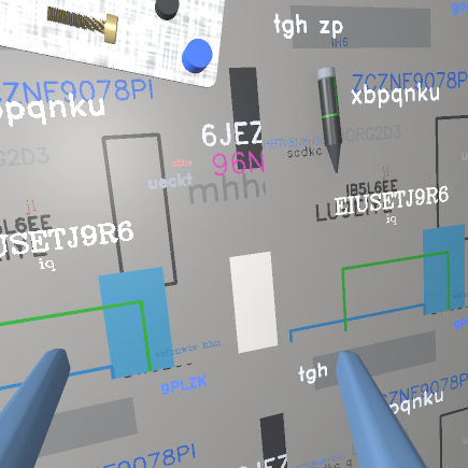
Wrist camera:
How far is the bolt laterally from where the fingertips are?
9.5 cm to the left
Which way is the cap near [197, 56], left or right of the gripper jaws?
left
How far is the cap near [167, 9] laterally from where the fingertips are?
3.9 cm to the left
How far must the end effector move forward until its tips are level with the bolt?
27.5 cm
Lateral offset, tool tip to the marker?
9.5 cm to the right
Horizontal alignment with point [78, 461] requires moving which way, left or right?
left
